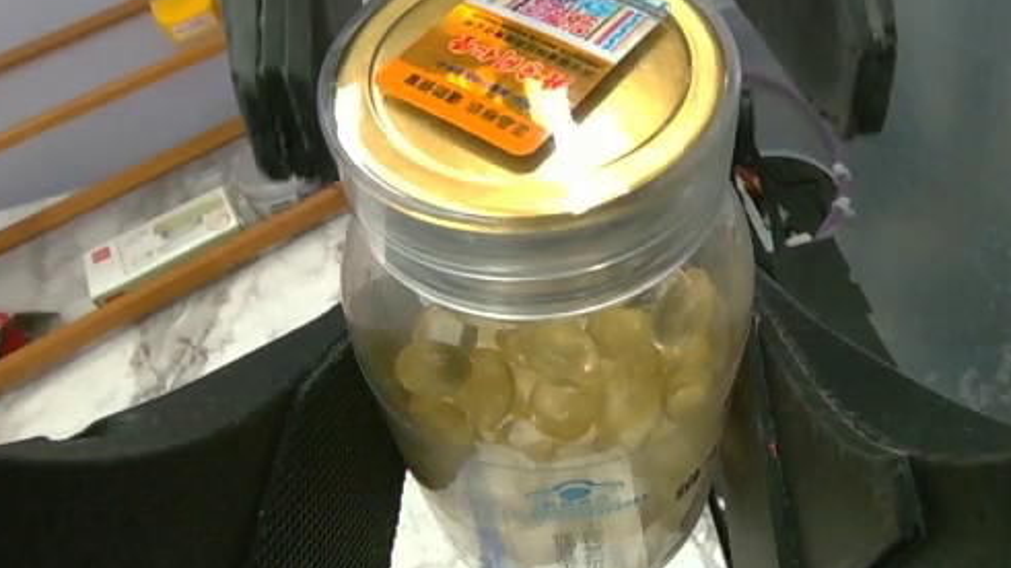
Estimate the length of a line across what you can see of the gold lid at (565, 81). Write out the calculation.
True size: about 3.5 cm
Opposite edges: (334, 97), (725, 71)
Size in pixels = sqrt((725 - 334)^2 + (97 - 71)^2) = 392 px
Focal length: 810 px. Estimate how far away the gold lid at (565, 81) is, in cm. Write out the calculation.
Depth = focal length * true size / size in pixels = 810 * 3.5 / 392 = 7.2 cm
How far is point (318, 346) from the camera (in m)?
0.098
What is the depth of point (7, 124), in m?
0.620
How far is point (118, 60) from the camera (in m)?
0.646
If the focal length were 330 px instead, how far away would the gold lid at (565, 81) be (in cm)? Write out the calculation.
Depth = focal length * true size / size in pixels = 330 * 3.5 / 392 = 2.9 cm
